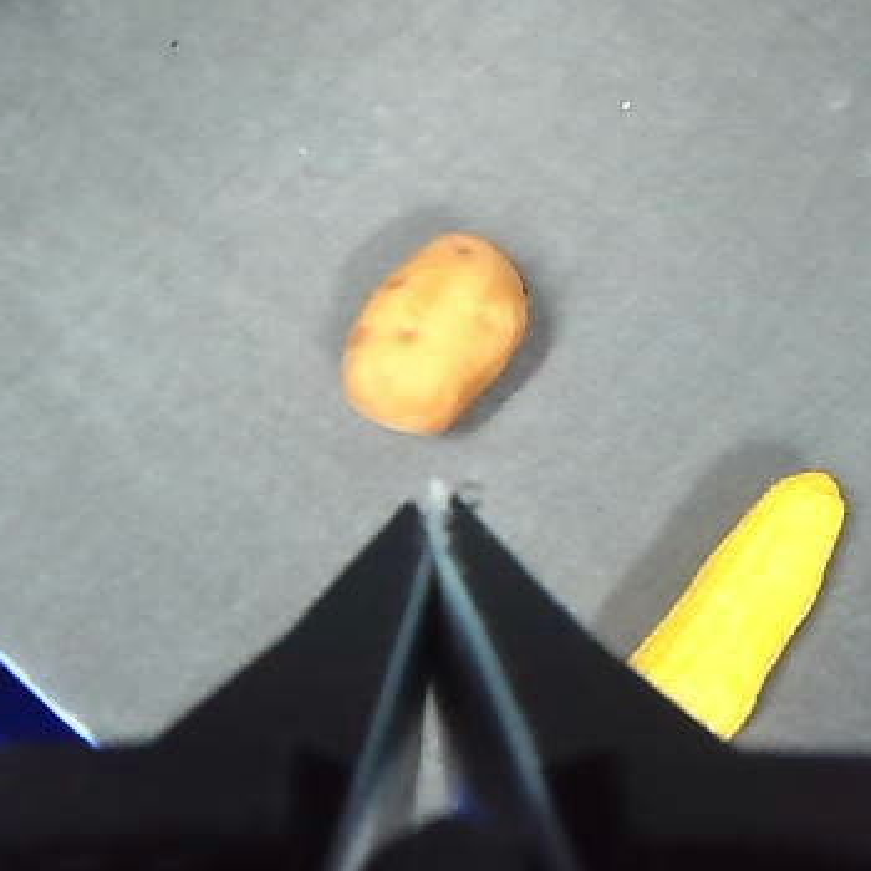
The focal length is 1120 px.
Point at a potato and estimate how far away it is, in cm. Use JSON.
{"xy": [436, 329], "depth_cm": 44.5}
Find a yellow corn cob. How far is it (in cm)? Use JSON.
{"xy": [725, 633], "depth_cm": 41.2}
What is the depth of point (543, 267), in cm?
51.7
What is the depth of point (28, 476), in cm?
46.8
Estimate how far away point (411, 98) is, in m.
0.550
